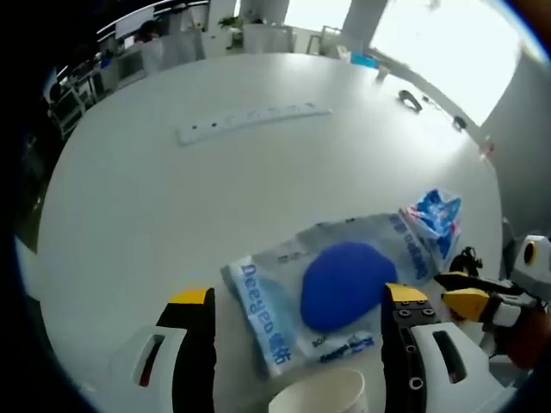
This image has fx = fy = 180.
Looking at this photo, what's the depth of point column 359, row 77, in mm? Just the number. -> 606
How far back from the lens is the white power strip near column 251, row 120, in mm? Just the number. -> 271
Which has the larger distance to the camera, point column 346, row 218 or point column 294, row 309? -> point column 346, row 218
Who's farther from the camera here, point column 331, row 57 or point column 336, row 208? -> point column 331, row 57
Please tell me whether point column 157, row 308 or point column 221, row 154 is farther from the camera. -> point column 221, row 154
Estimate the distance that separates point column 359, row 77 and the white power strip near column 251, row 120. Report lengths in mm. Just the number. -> 665
